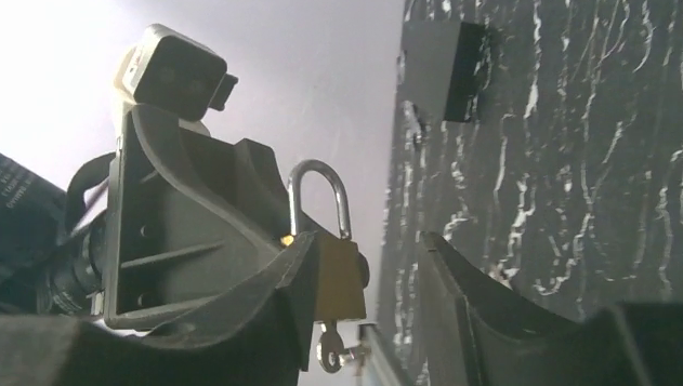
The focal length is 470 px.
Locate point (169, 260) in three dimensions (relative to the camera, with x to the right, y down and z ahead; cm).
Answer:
(-6.9, 2.7, 19.6)

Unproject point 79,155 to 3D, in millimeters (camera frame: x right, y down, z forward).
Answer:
(-388, -57, 721)

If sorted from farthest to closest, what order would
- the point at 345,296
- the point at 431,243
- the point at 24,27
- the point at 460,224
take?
the point at 24,27 → the point at 460,224 → the point at 345,296 → the point at 431,243

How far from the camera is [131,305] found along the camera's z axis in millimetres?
195

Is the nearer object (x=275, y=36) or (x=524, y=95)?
(x=524, y=95)

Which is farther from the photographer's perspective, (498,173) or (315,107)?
(315,107)

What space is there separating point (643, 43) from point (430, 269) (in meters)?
0.23

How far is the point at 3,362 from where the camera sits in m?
0.03

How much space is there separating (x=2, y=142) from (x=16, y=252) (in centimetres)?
55.6

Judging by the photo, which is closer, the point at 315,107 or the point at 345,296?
the point at 345,296

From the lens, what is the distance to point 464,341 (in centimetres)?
7.4

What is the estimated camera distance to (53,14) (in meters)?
0.69

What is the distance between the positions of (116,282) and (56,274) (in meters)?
0.10

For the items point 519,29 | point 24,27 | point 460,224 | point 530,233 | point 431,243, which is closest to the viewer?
point 431,243

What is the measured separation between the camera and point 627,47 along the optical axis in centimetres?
26.7

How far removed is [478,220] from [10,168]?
359 mm

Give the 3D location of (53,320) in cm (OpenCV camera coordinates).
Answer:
(-2.1, 1.0, 3.7)

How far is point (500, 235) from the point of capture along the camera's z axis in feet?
1.32

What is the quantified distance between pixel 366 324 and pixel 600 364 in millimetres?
832

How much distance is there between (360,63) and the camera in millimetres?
767

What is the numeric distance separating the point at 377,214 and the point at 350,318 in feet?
2.04

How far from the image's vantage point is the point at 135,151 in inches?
8.58

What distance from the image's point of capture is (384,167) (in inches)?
31.30
